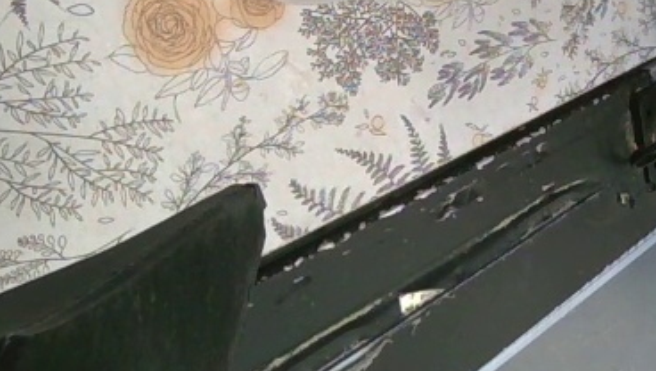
1. Tell me whether the spot at column 173, row 4 is closer to the camera than the spot at column 384, row 84. Answer yes or no.
yes
2. Tell me whether the spot at column 327, row 138 is closer to the camera than the spot at column 565, row 338. Answer yes or no.
yes
3. Depth estimate for the spot at column 355, row 359, please. In centimeters, please.
~41.3 cm
4. What's the distance from my viewpoint to the spot at column 391, row 239? In centimeters, please.
~41.7 cm
5. What's the as-the-crow-flies distance from the spot at column 565, row 338 to the spot at column 384, row 84? In centimeters, please.
~23.0 cm
6. How much distance separates the camera from the spot at column 498, row 184? In centimeters, please.
~45.5 cm
7. Any idea how far the spot at column 173, row 4 is from the spot at column 355, row 359? In centimeters, please.
~19.9 cm
